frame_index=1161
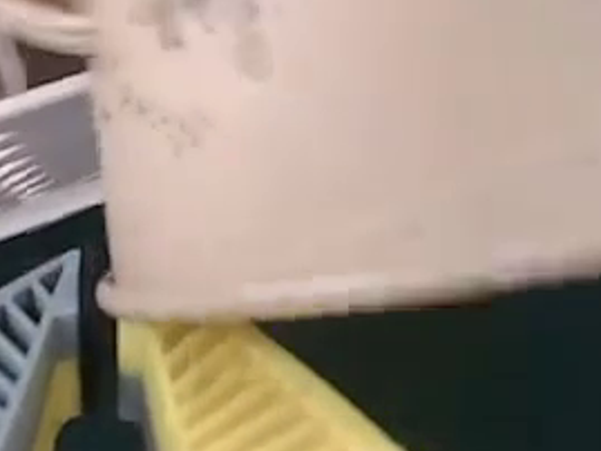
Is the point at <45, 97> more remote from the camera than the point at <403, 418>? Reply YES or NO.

NO

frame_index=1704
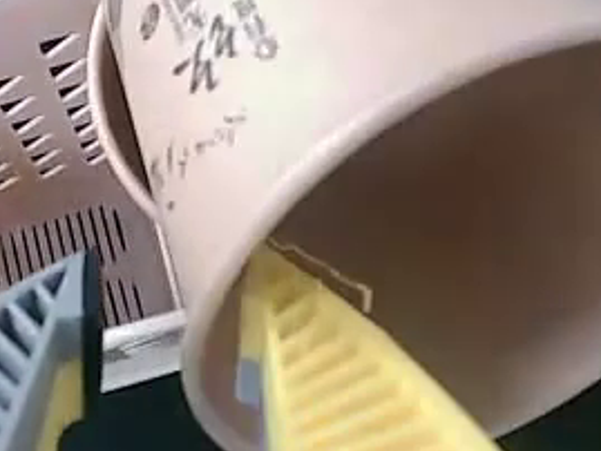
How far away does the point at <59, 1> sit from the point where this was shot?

approximately 8.3 inches

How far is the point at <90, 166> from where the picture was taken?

approximately 12.3 inches

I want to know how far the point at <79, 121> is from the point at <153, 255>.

approximately 3.3 inches

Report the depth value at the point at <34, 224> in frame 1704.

approximately 13.5 inches

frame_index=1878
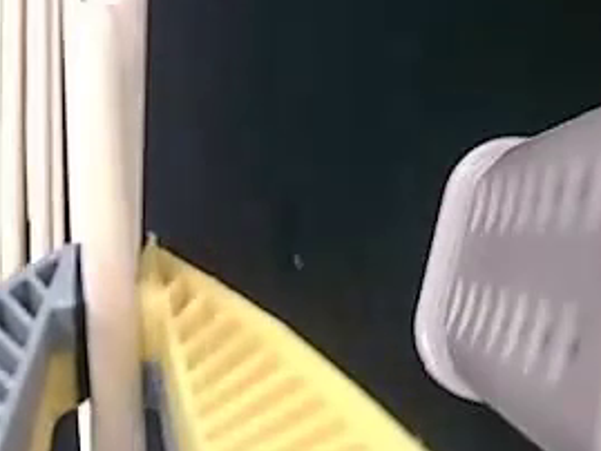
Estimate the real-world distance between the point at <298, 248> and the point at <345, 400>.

approximately 7.8 inches

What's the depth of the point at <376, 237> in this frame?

approximately 12.0 inches

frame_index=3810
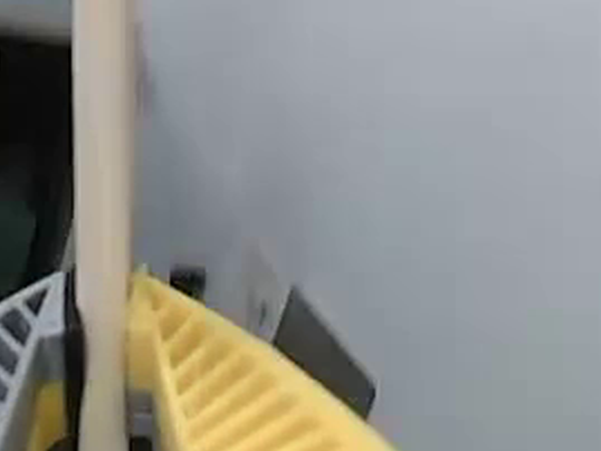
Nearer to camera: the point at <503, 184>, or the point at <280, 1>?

the point at <503, 184>

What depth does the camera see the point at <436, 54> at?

approximately 45.8 inches

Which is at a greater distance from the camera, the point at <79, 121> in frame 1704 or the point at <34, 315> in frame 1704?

the point at <79, 121> in frame 1704

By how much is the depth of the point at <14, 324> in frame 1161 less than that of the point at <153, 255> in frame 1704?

9.3 inches

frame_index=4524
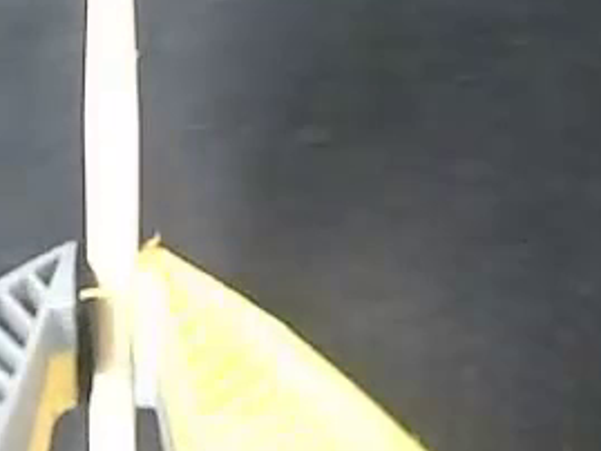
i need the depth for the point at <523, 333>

approximately 7.1 inches

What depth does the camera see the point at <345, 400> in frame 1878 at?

approximately 4.2 inches

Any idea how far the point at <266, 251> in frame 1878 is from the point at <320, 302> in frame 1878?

approximately 0.8 inches

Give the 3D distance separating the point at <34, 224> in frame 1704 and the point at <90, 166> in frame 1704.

approximately 1.7 inches

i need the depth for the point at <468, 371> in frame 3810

approximately 44.0 inches

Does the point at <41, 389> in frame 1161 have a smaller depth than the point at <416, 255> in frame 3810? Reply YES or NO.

YES

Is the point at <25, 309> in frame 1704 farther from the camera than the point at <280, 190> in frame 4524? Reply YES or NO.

NO

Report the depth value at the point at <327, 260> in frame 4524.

approximately 6.9 inches

